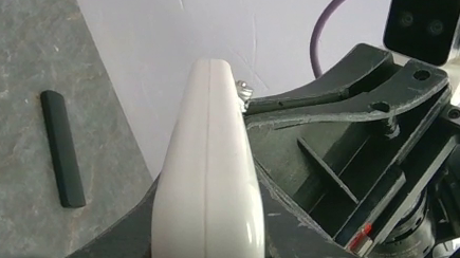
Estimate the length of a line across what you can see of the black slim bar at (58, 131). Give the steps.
True size ≈ 15.2 cm
Endpoints: (50, 90), (74, 207)
Size in the image = √((74 - 50)² + (207 - 90)²) = 119 px
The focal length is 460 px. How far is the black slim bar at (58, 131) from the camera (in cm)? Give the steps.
Depth = focal length × true size / size in the image = 460 × 15.2 / 119 = 58.8 cm
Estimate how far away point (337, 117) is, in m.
0.193
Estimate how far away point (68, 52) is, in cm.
69.1
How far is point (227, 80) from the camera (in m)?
0.140
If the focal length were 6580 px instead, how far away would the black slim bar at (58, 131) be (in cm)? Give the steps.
Depth = focal length × true size / size in the image = 6580 × 15.2 / 119 = 840.5 cm
